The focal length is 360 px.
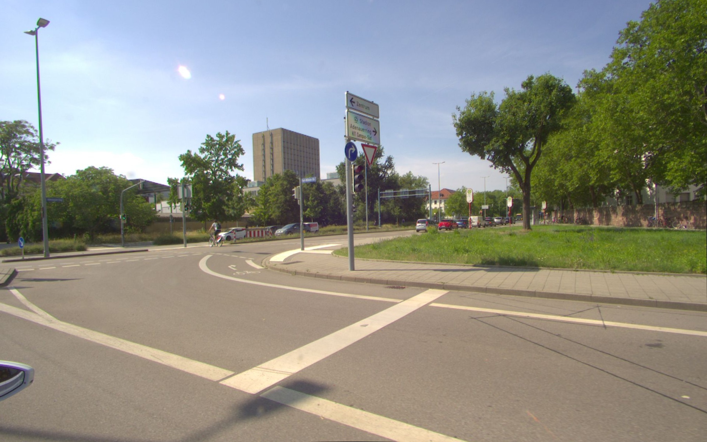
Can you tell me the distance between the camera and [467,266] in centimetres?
1121

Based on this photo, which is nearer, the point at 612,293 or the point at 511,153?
the point at 612,293

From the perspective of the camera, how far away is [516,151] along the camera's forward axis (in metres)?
23.5

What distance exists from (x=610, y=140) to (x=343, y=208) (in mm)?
54487

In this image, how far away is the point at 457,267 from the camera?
11101 mm

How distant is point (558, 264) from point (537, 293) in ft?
10.9

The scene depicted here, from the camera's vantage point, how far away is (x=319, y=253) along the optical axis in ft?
54.6

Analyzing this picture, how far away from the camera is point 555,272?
983 cm

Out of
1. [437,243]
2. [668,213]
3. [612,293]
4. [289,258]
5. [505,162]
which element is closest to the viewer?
[612,293]

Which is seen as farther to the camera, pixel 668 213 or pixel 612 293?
pixel 668 213

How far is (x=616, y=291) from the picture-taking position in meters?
7.53

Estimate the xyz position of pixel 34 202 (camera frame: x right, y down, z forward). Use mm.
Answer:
(-33980, -2578, 38383)

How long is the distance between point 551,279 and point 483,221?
57.7 m

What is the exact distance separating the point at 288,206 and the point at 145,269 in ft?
178

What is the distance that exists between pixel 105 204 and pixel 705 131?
62.2 metres

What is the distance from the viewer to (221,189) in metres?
50.0

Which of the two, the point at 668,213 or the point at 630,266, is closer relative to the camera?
the point at 630,266

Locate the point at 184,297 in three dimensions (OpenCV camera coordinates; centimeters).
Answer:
(-377, 149, 804)

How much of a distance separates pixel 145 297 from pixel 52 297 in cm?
204

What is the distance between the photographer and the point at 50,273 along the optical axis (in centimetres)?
1208

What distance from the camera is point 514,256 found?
11.8 meters

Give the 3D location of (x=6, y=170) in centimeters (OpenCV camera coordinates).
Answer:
(-5067, -800, 5265)

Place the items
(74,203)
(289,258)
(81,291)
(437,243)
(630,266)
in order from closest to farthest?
(81,291)
(630,266)
(289,258)
(437,243)
(74,203)
